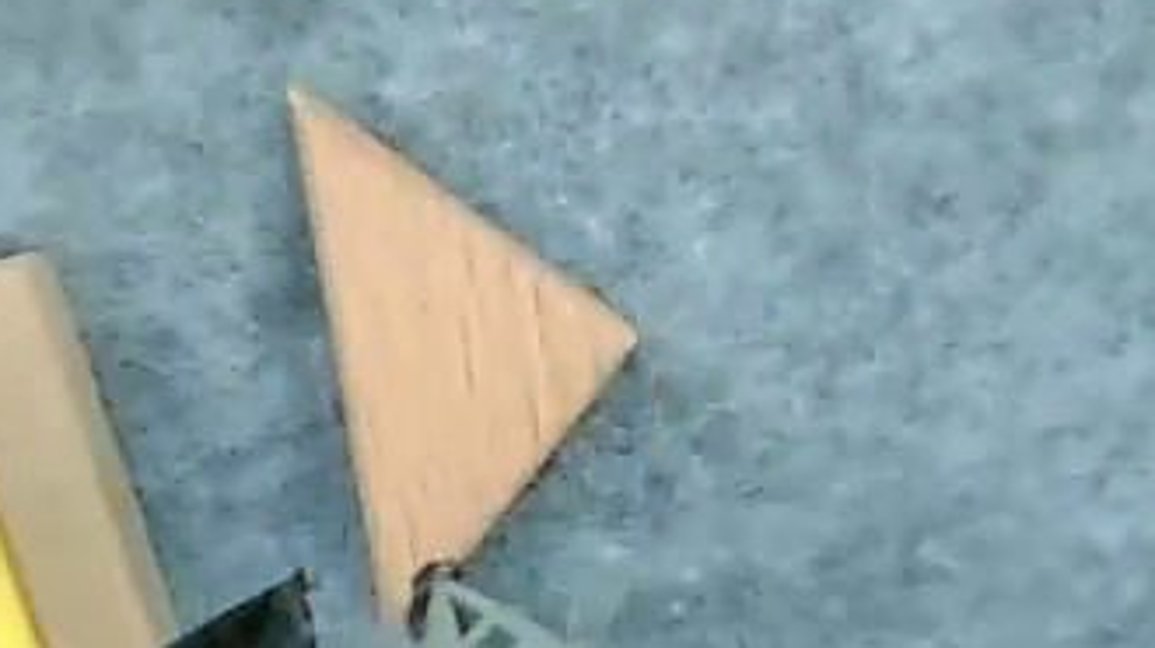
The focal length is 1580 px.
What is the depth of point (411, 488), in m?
0.132
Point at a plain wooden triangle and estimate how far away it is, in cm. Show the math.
Pixel: (456, 334)
Edge pixels: (335, 355), (607, 306)
Size in the image = √((607 - 335)² + (355 - 306)²) = 276 px
Real size ≈ 2.3 cm
Distance from the camera = focal length · real size / size in the image = 1580 · 2.3 / 276 = 13.2 cm
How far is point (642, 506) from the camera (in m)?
0.142
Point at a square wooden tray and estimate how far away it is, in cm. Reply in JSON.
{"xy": [40, 432], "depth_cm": 13.3}
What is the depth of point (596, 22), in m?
0.129
